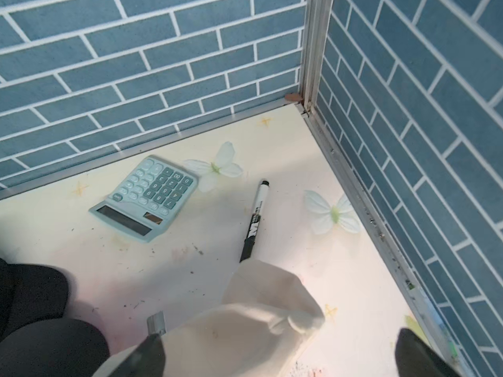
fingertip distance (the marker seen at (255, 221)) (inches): 15
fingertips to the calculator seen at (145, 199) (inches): 18
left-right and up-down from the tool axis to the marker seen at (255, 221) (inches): 1 to the left; 7 down
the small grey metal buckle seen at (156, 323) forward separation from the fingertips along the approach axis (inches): 9
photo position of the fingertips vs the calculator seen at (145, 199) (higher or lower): lower
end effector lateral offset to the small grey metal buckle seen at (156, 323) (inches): 7 to the left
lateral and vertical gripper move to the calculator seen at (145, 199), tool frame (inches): 9 to the left; 5 down
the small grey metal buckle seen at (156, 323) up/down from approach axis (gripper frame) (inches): 11 down
